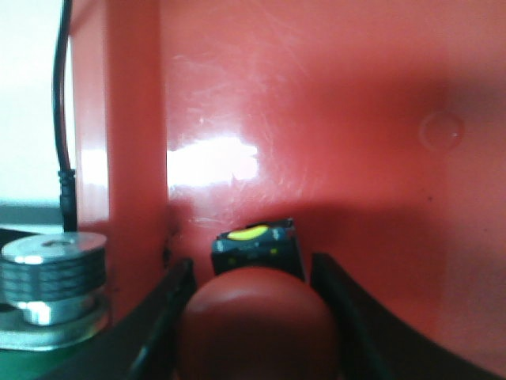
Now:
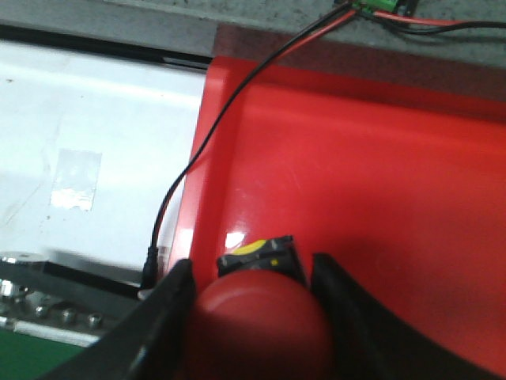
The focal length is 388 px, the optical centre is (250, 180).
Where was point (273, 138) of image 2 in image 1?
out of view
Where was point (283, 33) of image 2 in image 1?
out of view
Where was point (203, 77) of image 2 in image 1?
out of view
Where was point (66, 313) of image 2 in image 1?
out of view
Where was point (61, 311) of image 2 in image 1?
out of view
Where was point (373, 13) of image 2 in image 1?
out of view
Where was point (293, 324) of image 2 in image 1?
moved
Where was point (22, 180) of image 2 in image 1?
out of view
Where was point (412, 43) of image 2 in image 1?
out of view
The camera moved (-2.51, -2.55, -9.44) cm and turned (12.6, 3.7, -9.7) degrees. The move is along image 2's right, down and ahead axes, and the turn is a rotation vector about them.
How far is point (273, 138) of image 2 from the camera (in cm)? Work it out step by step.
Same point in image 1: out of view, so can't triangulate
Depth by eye: about 26.7 cm
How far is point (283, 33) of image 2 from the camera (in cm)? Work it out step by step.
Same point in image 1: out of view, so can't triangulate
Depth by eye: about 18.3 cm
